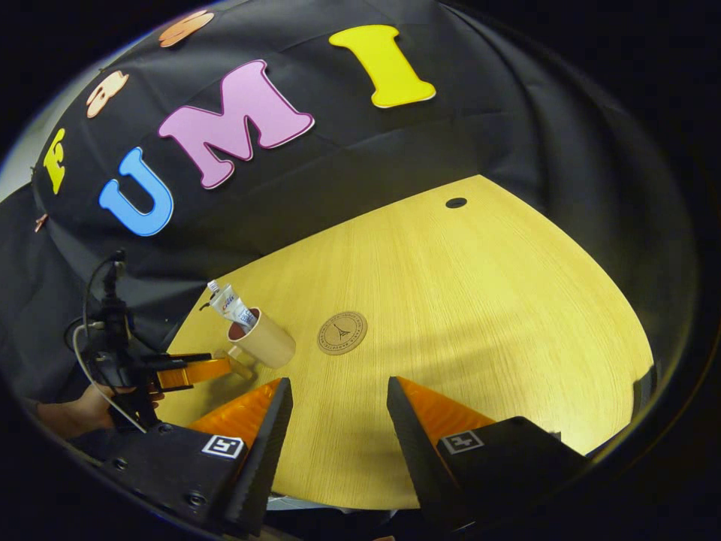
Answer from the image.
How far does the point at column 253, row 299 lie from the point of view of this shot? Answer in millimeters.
It's 567 mm away.

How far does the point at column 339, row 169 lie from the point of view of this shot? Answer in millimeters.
It's 564 mm away.

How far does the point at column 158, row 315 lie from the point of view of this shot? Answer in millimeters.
It's 755 mm away.

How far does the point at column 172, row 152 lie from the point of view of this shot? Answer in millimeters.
It's 422 mm away.

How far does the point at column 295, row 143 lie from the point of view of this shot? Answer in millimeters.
It's 496 mm away.

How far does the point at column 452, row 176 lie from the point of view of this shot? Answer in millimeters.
It's 589 mm away.

